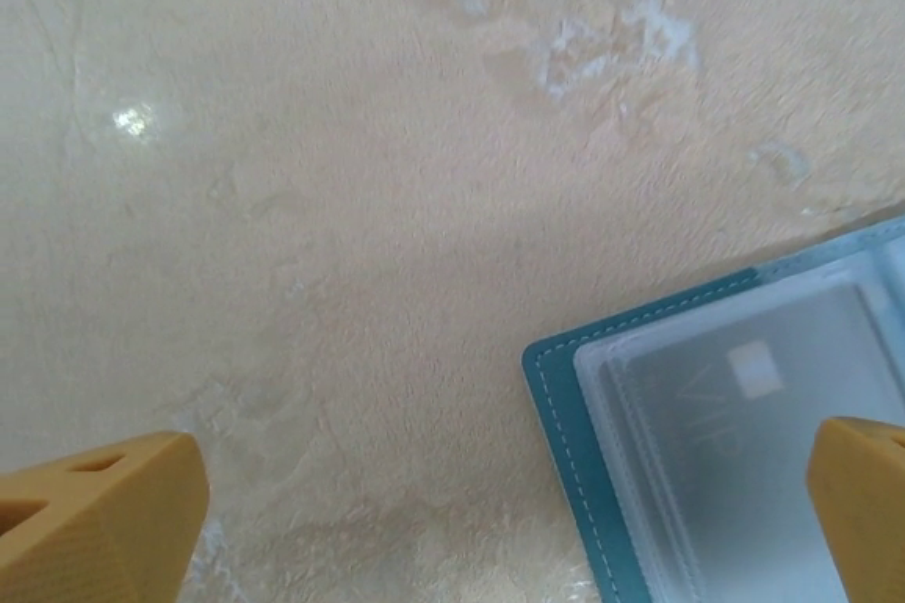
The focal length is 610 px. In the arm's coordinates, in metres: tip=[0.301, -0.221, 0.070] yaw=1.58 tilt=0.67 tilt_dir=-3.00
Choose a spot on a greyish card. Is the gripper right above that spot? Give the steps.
Greyish card: at (744, 404)
Spot straight below the gripper: (522, 416)
Offset right in the image ~ 0.048 m
Offset up in the image ~ 0.005 m
Image right, in the arm's axes = (cos(yaw), sin(yaw)) = (cos(1.58), sin(1.58)) = (-0.009, 1.000)
Image up, in the arm's axes = (-sin(yaw), cos(yaw)) = (-1.000, -0.009)
Move = offset right * image right + offset up * image up = 0.048 * (-0.009, 1.000) + 0.005 * (-1.000, -0.009) = (-0.005, 0.048) m
Goal = tip + move = (0.301, -0.221) + (-0.005, 0.048) = (0.296, -0.173) m
Length of the move = sqrt((-0.005)**2 + 0.048**2) = 0.048 m
Lined up (within 0.02 m)? 0.048 >= 0.02, so no
